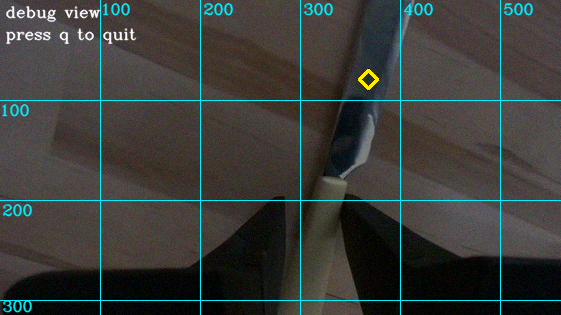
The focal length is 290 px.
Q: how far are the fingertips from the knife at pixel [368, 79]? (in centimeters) Roughly 5.0 centimetres.
